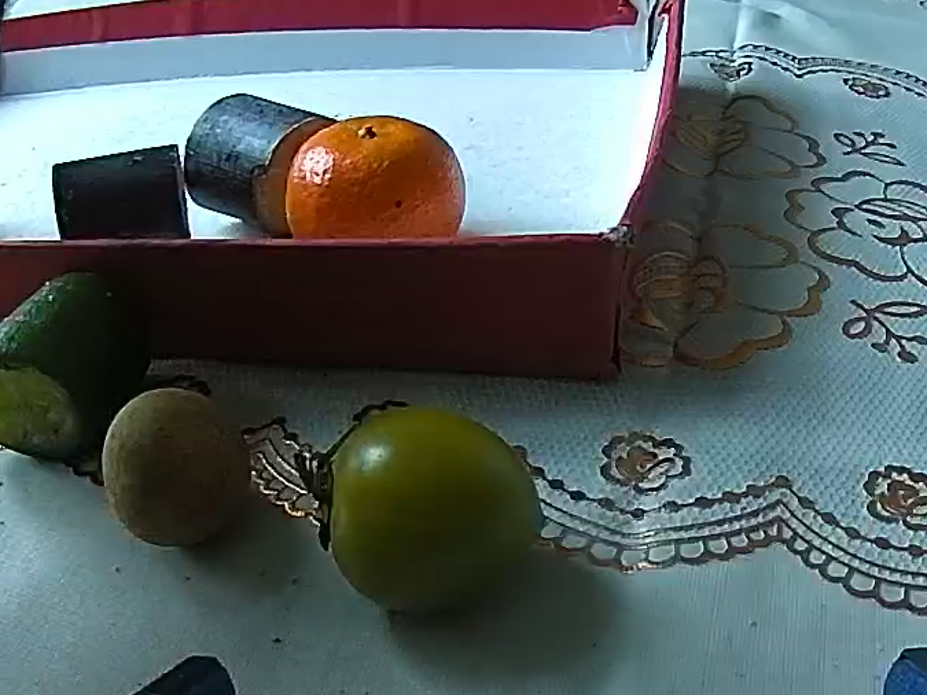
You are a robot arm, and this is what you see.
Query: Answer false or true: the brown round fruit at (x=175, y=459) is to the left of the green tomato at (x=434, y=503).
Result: true
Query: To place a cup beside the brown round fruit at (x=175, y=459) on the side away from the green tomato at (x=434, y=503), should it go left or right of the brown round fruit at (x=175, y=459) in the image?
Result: left
